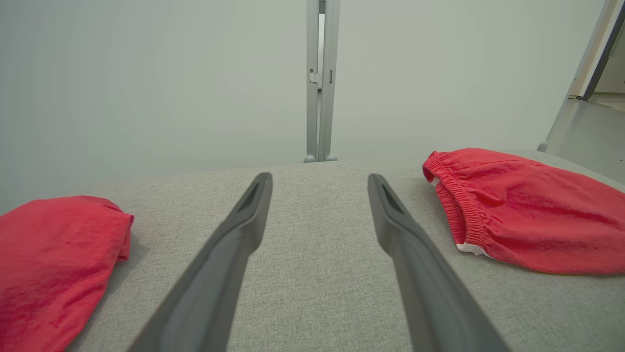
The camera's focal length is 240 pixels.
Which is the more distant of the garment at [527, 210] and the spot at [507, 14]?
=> spot at [507, 14]
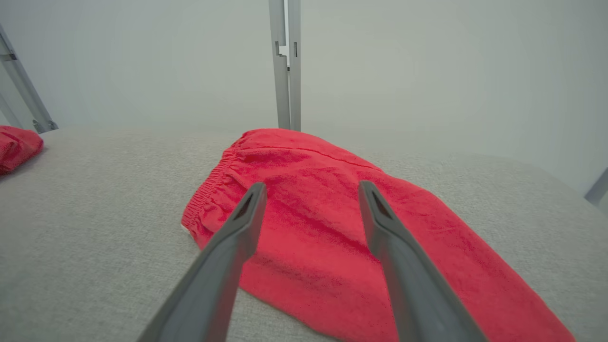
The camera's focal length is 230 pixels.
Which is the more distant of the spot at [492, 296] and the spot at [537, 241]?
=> spot at [537, 241]
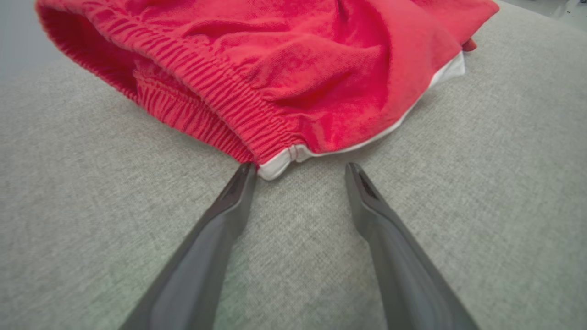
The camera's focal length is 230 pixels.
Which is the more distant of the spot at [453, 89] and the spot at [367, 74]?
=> spot at [453, 89]
